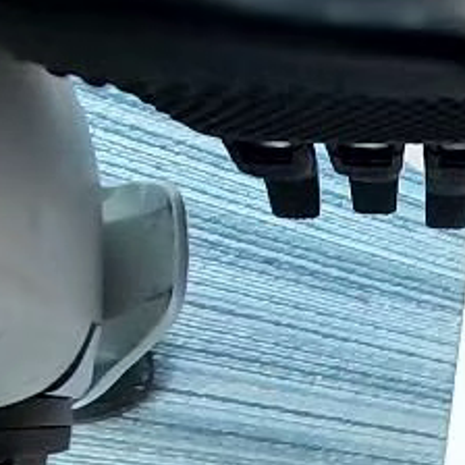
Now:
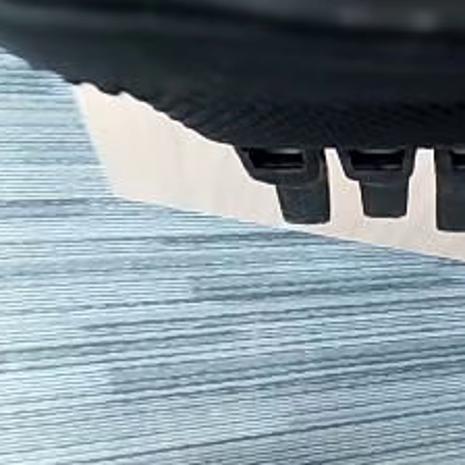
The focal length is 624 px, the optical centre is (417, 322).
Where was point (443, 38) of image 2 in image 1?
on the gripper
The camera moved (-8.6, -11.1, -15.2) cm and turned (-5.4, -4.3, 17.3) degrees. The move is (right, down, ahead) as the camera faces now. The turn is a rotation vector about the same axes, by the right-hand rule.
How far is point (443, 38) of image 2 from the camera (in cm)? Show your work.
Match in image 1: it moves with the camera, so can't triangulate
Depth by eye ≈ 5.1 cm
